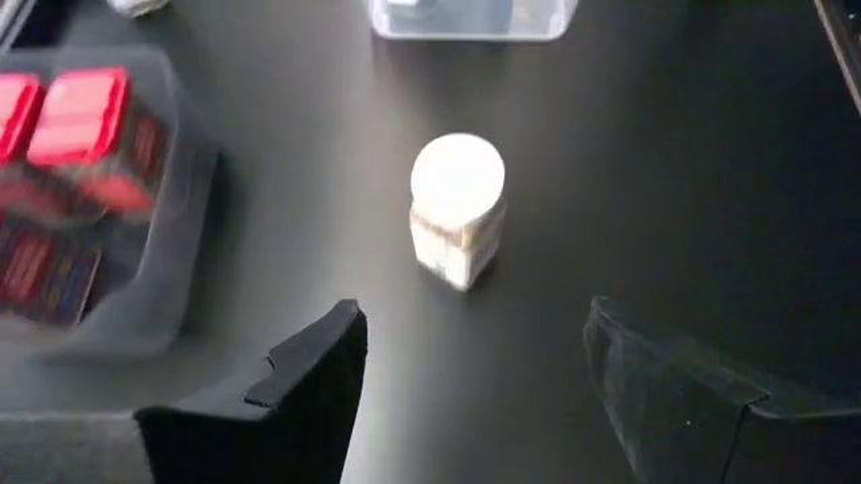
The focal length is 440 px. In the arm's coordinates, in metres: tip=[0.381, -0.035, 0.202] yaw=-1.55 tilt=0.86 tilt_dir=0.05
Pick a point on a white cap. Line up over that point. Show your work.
White cap: at (459, 168)
Spot straight below the gripper: (463, 424)
Error right in the image ≈ 0.000 m
Error up in the image ≈ 0.101 m
Image right, in the arm's axes = (cos(yaw), sin(yaw)) = (cos(-1.55), sin(-1.55)) = (0.021, -1.000)
Image up, in the arm's axes = (-sin(yaw), cos(yaw)) = (1.000, 0.021)
Move = error right × image right + error up × image up = 0.000 × (0.021, -1.000) + 0.101 × (1.000, 0.021) = (0.101, 0.002) m
Goal = tip + move = (0.381, -0.035) + (0.101, 0.002) = (0.482, -0.033) m
Length of the move = √(0.101² + 0.002²) = 0.101 m
Lined up to begin with (within 0.02 m)? 0.101 ≥ 0.02, so no
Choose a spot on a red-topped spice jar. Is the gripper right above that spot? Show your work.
Red-topped spice jar: at (97, 145)
Spot straight below the gripper: (463, 424)
Error right in the image ≈ -0.212 m
Error up in the image ≈ 0.140 m
Image right, in the arm's axes = (cos(yaw), sin(yaw)) = (cos(-1.55), sin(-1.55)) = (0.021, -1.000)
Image up, in the arm's axes = (-sin(yaw), cos(yaw)) = (1.000, 0.021)
Move = error right × image right + error up × image up = -0.212 × (0.021, -1.000) + 0.140 × (1.000, 0.021) = (0.136, 0.215) m
Goal = tip + move = (0.381, -0.035) + (0.136, 0.215) = (0.517, 0.180) m
Length of the move = √(0.136² + 0.215²) = 0.254 m
Lined up (within 0.02 m)? 0.254 ≥ 0.02, so no
